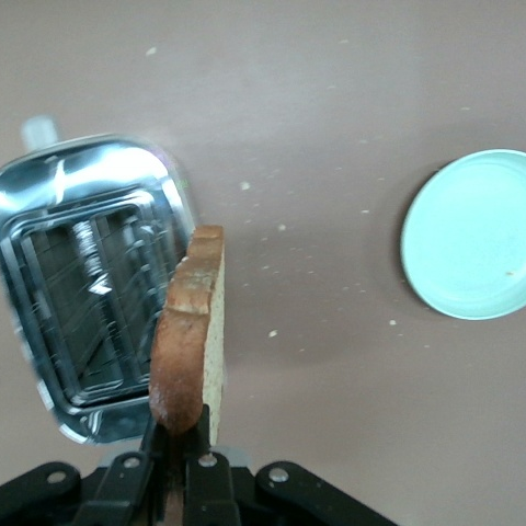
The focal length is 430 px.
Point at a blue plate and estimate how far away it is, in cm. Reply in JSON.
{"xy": [477, 249], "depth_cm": 50.5}
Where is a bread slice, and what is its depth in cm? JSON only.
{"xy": [186, 372], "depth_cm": 13.4}
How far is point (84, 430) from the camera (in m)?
0.351
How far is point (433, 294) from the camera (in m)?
0.508
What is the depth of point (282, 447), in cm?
56.9
